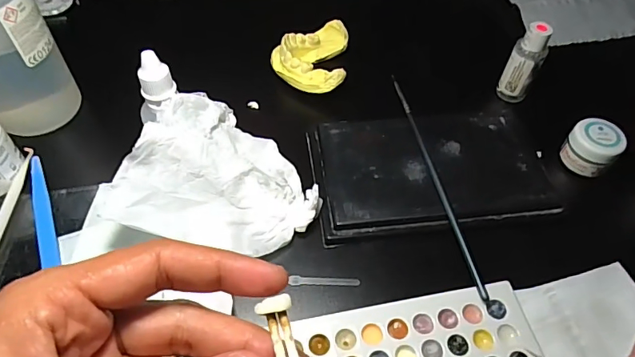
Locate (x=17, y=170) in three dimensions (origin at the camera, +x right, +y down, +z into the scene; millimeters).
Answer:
(-190, -5, 290)

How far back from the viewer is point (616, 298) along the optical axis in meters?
0.26

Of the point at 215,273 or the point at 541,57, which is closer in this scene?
the point at 215,273

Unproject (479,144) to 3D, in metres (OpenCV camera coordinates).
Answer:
(0.111, -0.023, 0.312)

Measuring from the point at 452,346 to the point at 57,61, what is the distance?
0.30m

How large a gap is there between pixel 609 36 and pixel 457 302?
12.39 inches

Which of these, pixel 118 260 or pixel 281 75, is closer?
pixel 118 260

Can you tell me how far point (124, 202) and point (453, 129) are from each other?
0.22 metres

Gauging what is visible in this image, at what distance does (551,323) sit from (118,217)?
24.0 cm

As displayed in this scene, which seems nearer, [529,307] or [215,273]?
[215,273]

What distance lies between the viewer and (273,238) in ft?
0.88

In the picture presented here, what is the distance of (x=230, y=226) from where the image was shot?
0.882 ft

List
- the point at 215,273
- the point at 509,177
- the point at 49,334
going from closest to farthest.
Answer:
the point at 49,334 → the point at 215,273 → the point at 509,177

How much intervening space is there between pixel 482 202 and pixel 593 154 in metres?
0.08

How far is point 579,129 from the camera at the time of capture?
0.30 m

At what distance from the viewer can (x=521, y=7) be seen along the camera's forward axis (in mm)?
418

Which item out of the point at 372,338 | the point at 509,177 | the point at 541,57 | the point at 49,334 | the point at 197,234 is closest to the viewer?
the point at 49,334

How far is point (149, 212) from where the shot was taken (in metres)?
0.25

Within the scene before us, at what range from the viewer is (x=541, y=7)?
41.9 centimetres

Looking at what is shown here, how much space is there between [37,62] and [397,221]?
24.5cm

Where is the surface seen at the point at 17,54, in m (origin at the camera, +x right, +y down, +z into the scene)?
(-0.182, -0.075, 0.276)

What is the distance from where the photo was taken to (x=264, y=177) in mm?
281

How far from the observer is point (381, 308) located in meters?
0.25
